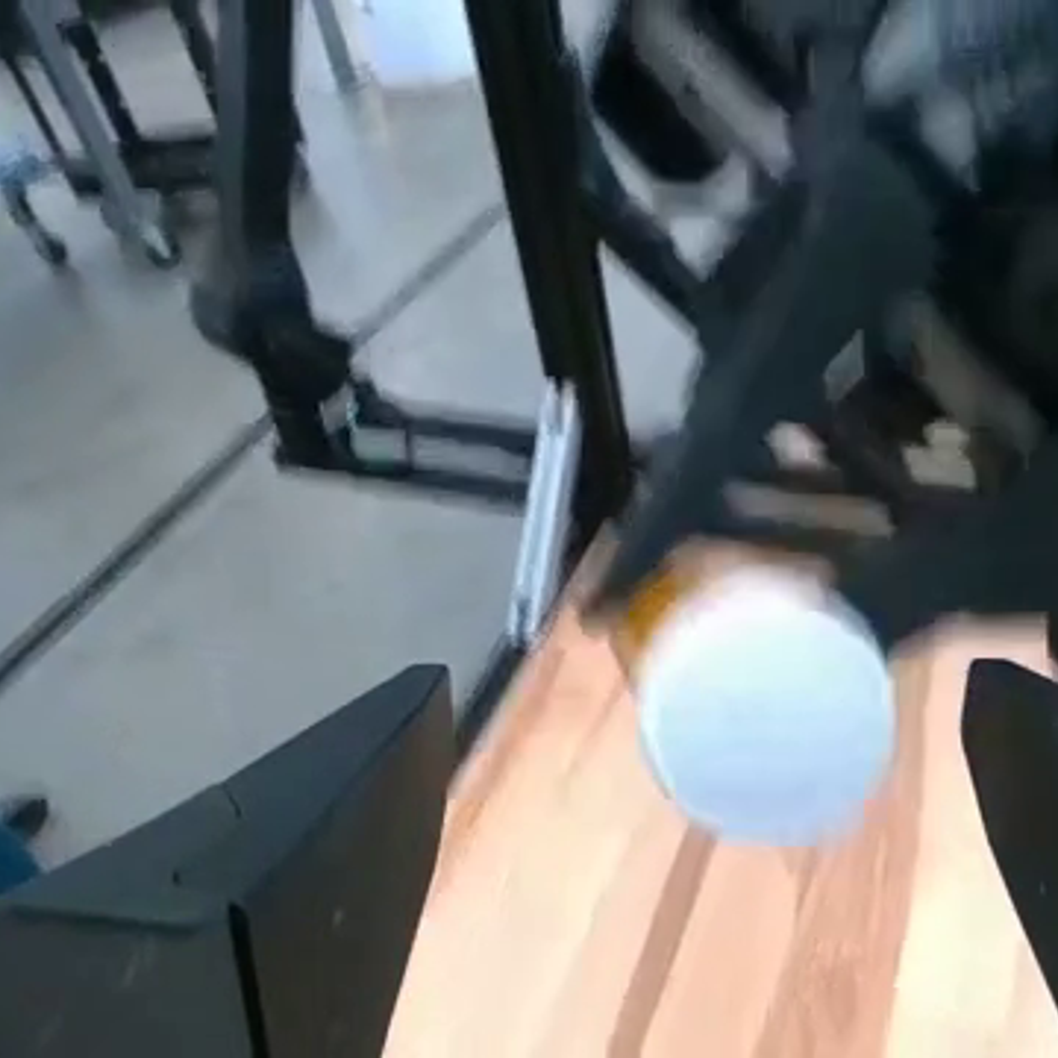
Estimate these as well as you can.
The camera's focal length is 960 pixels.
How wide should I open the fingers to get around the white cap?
For the white cap, the width is 2.7 centimeters.
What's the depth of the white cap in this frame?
From where the picture was taken, the white cap is about 10.2 centimeters away.
